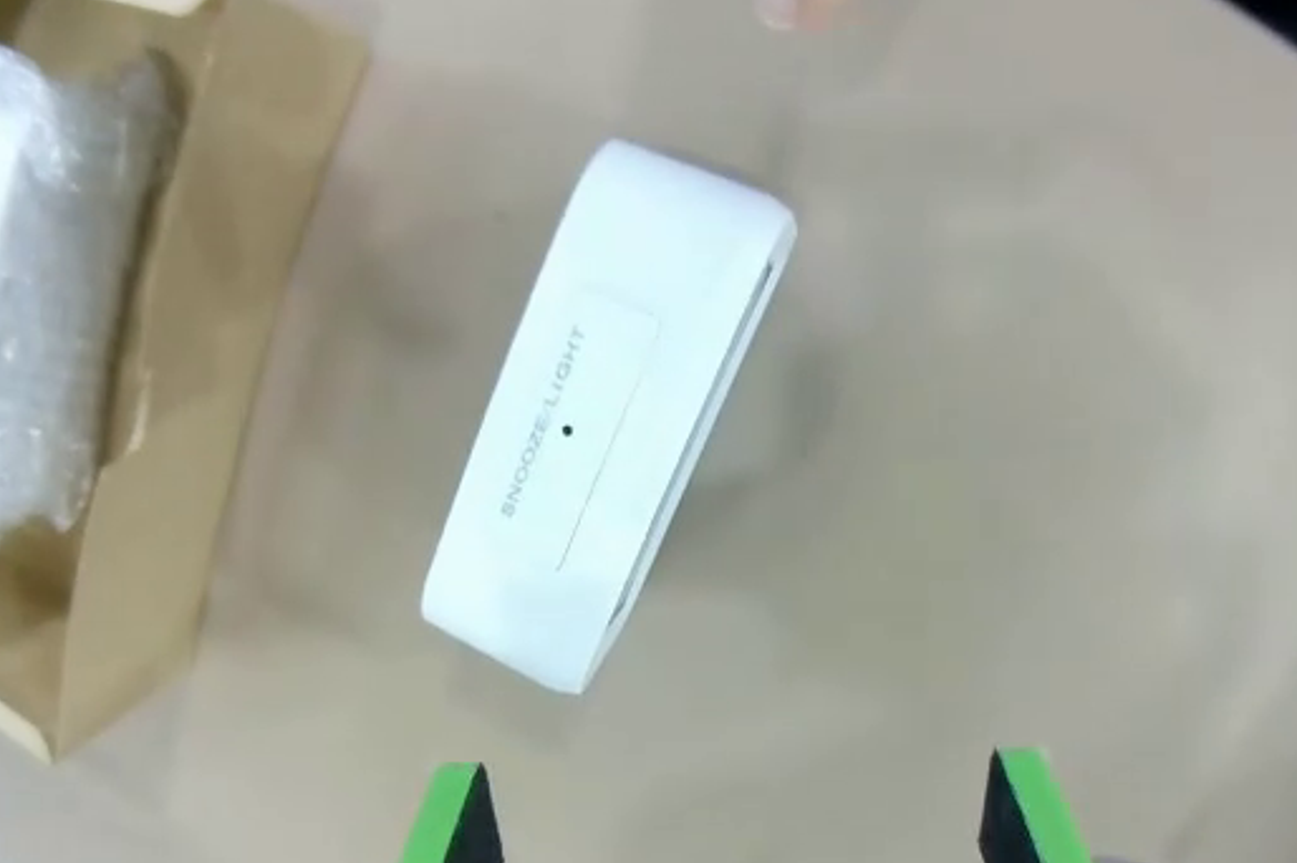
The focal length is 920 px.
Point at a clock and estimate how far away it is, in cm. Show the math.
Pixel: (606, 473)
Edges: (490, 654), (705, 170)
Size in pixels = sqrt((705 - 490)^2 + (654 - 170)^2) = 530 px
Physical size: about 13.0 cm
Distance = focal length * physical size / size in pixels = 920 * 13.0 / 530 = 22.6 cm
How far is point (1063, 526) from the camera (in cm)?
27.9
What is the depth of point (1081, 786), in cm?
29.9
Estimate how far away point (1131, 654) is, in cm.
28.7
